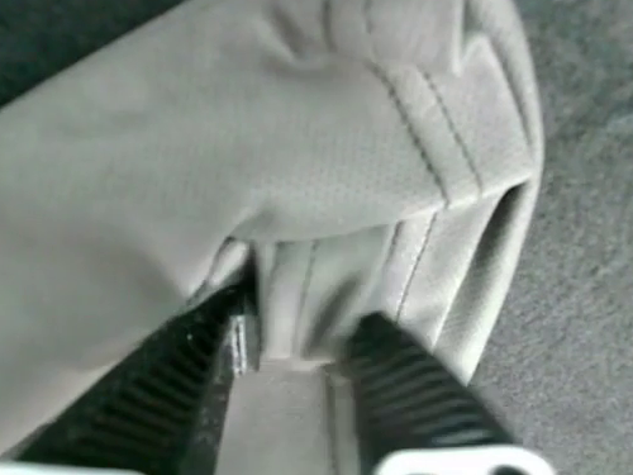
### Please report the distance between the lens and point (517, 367). Answer in centimetres. No need to be exact. Leave out the unit.
16

### Give me the direct distance from point (231, 245) to the grey shirt near (296, 136). Answer in centimetres. No need to be exact. Leave out the unit.
3

### What's the depth to the grey shirt near (296, 136) in centimetres? No need to be exact. Leave out the unit.
13

### Straight-line distance, point (190, 224) to point (526, 155) in centimetres? No need to be exact. Leave out the unit.
8

